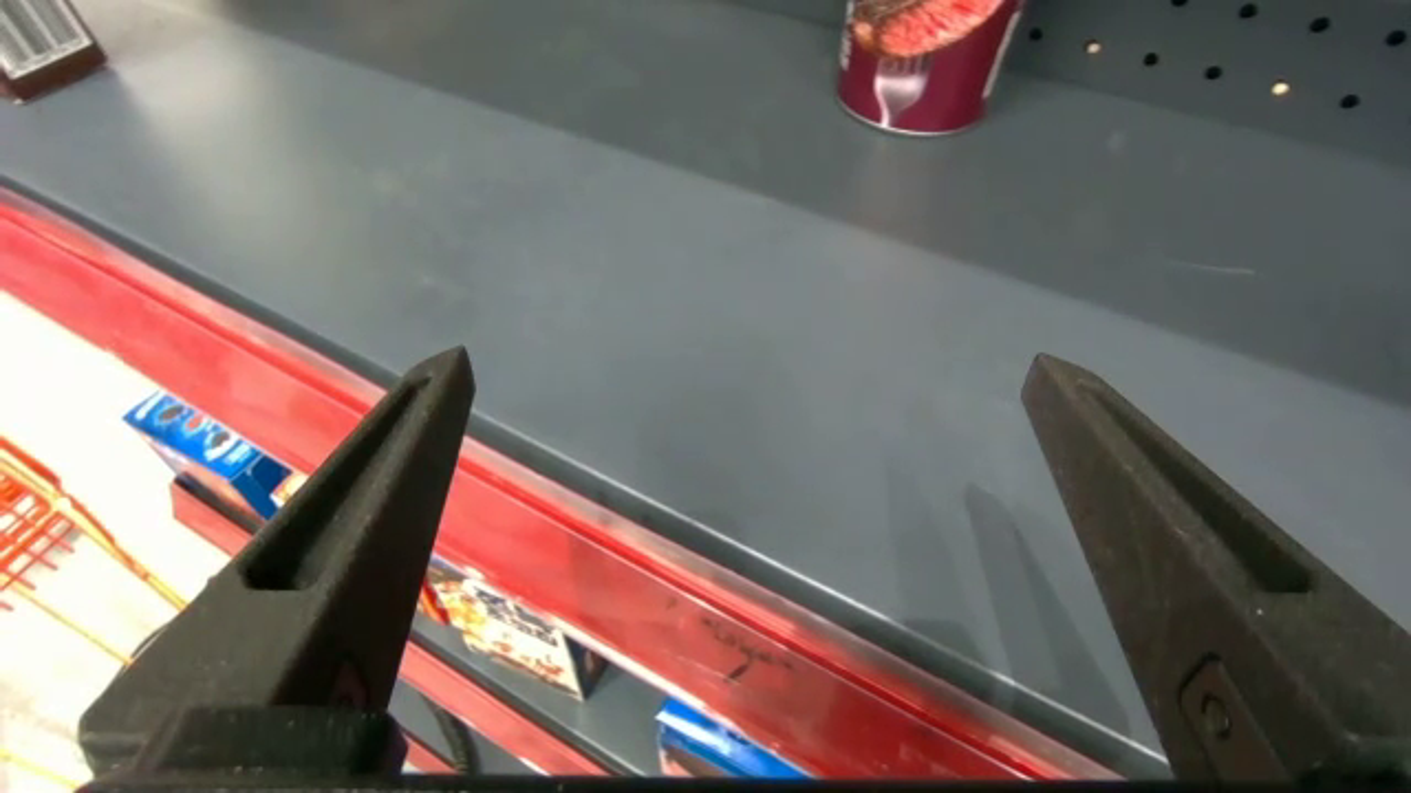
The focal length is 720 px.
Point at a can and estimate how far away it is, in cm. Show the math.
Position in the image: (922, 45)
Endpoints: (841, 68), (999, 68)
Size in pixels = 999 - 841 = 158 px
Actual size ~ 7.3 cm
Distance from the camera = focal length * actual size / size in pixels = 720 * 7.3 / 158 = 33.3 cm
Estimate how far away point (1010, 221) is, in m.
0.28
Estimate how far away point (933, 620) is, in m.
0.18
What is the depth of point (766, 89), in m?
0.35
